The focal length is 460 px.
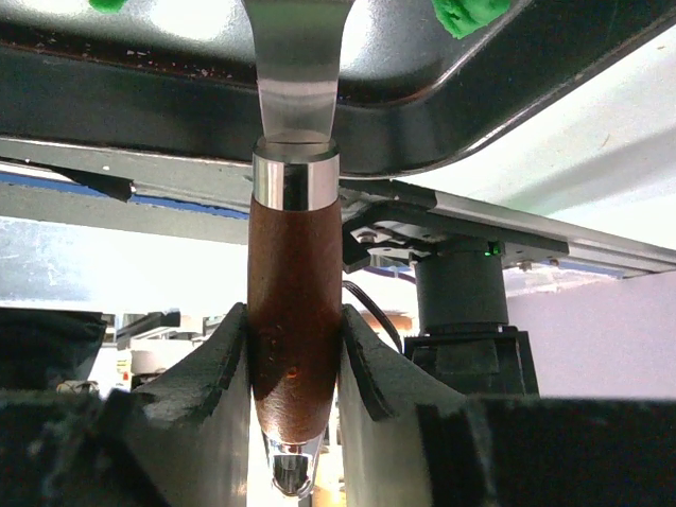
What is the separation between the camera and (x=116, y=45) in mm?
137

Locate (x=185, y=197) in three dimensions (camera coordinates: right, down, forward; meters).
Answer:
(-0.086, -0.031, 0.250)

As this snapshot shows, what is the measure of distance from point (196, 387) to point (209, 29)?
10.7 cm

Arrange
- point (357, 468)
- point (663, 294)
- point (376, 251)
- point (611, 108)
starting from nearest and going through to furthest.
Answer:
point (357, 468) → point (611, 108) → point (376, 251) → point (663, 294)

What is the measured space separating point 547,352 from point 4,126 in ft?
2.110

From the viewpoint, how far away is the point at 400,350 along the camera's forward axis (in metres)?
0.333

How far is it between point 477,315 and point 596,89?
0.173 metres

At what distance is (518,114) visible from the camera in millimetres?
144

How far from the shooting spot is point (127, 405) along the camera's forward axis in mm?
41

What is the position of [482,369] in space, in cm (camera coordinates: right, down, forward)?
(8.8, 7.2, 28.9)

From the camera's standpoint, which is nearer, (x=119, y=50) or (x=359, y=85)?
(x=119, y=50)

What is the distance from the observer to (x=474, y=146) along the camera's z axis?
0.160m

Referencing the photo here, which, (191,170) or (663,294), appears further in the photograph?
(663,294)

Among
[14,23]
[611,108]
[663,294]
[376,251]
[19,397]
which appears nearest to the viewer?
[19,397]

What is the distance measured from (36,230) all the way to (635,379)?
0.608 metres

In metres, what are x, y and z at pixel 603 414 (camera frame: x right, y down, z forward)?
(0.019, 0.012, 0.035)

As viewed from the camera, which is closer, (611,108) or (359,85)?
(359,85)

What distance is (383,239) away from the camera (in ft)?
1.088

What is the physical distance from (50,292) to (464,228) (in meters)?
0.446

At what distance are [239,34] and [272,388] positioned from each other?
105mm

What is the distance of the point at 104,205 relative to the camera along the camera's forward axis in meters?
0.247

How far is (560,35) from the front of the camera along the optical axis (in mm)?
128

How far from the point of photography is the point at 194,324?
0.763 meters
